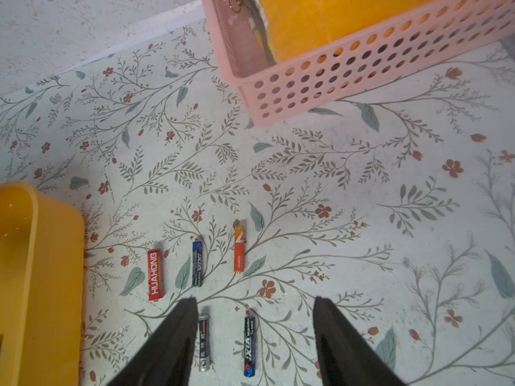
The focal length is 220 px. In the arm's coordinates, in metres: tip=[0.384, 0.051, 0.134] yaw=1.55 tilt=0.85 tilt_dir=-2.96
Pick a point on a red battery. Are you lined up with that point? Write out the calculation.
Red battery: pixel (155, 272)
Where the gripper would land if lowered vertically: (283, 293)
Error right in the image: about -0.132 m
Error up in the image: about 0.016 m
Image right, in the arm's axes = (cos(yaw), sin(yaw)) = (cos(1.55), sin(1.55)) = (0.021, 1.000)
Image up, in the arm's axes = (-sin(yaw), cos(yaw)) = (-1.000, 0.021)
Move = error right * image right + error up * image up = -0.132 * (0.021, 1.000) + 0.016 * (-1.000, 0.021) = (-0.019, -0.132) m
Goal = tip + move = (0.384, 0.051) + (-0.019, -0.132) = (0.365, -0.081) m
Length of the move = sqrt((-0.019)^2 + (-0.132)^2) = 0.133 m
Lined up (within 0.02 m)? 0.133 >= 0.02, so no
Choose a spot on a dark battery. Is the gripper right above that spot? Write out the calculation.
Dark battery: pixel (249, 319)
Where the gripper would land if lowered vertically: (283, 293)
Error right in the image: about -0.031 m
Error up in the image: about -0.021 m
Image right, in the arm's axes = (cos(yaw), sin(yaw)) = (cos(1.55), sin(1.55)) = (0.021, 1.000)
Image up, in the arm's axes = (-sin(yaw), cos(yaw)) = (-1.000, 0.021)
Move = error right * image right + error up * image up = -0.031 * (0.021, 1.000) + (-0.021) * (-1.000, 0.021) = (0.020, -0.031) m
Goal = tip + move = (0.384, 0.051) + (0.020, -0.031) = (0.404, 0.020) m
Length of the move = sqrt(0.020^2 + (-0.031)^2) = 0.037 m
Lined up (within 0.02 m)? 0.037 >= 0.02, so no
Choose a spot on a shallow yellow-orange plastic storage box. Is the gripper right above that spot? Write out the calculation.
Shallow yellow-orange plastic storage box: pixel (15, 232)
Where the gripper would land if lowered vertically: (283, 293)
Error right in the image: about -0.352 m
Error up in the image: about 0.061 m
Image right, in the arm's axes = (cos(yaw), sin(yaw)) = (cos(1.55), sin(1.55)) = (0.021, 1.000)
Image up, in the arm's axes = (-sin(yaw), cos(yaw)) = (-1.000, 0.021)
Move = error right * image right + error up * image up = -0.352 * (0.021, 1.000) + 0.061 * (-1.000, 0.021) = (-0.068, -0.351) m
Goal = tip + move = (0.384, 0.051) + (-0.068, -0.351) = (0.316, -0.300) m
Length of the move = sqrt((-0.068)^2 + (-0.351)^2) = 0.358 m
Lined up (within 0.02 m)? 0.358 >= 0.02, so no
